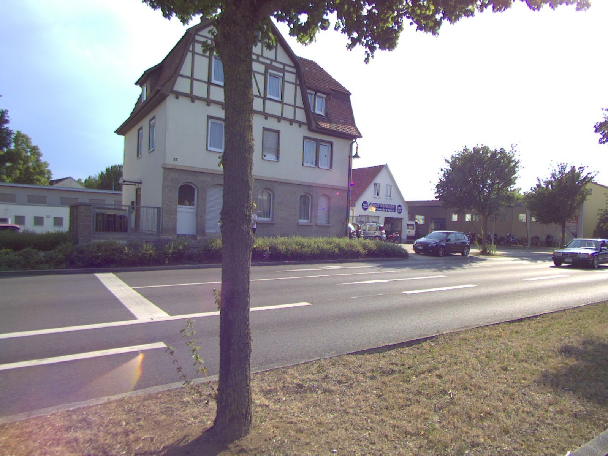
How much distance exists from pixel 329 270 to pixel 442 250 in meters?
13.7

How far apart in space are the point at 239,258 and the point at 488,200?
2784cm

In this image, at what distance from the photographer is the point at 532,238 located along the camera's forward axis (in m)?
43.0

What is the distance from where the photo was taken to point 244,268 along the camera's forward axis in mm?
2300

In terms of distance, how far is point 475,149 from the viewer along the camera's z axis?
2520cm

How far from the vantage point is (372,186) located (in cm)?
3890

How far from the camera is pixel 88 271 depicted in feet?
35.7

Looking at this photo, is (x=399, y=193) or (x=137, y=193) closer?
(x=137, y=193)

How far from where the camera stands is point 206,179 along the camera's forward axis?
17201mm

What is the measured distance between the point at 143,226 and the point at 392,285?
11.1 m

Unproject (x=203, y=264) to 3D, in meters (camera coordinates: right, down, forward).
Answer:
(-3.66, 1.28, 13.53)

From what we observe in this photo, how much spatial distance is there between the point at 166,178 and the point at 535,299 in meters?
14.0

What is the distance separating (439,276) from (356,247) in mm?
6517

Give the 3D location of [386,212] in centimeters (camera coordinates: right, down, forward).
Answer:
(871, -155, 4002)

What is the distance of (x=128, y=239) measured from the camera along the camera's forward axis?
1284 centimetres

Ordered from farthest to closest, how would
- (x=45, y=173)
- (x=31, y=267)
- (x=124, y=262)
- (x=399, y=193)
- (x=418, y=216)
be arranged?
1. (x=45, y=173)
2. (x=418, y=216)
3. (x=399, y=193)
4. (x=124, y=262)
5. (x=31, y=267)

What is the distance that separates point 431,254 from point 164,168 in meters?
15.2

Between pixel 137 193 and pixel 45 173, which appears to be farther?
pixel 45 173

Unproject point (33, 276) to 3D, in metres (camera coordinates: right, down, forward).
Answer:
(-7.32, 1.27, 9.87)

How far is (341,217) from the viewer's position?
73.0 ft

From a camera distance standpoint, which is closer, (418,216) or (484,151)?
(484,151)

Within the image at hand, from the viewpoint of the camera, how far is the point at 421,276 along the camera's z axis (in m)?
12.1

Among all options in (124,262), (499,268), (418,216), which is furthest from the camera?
(418,216)
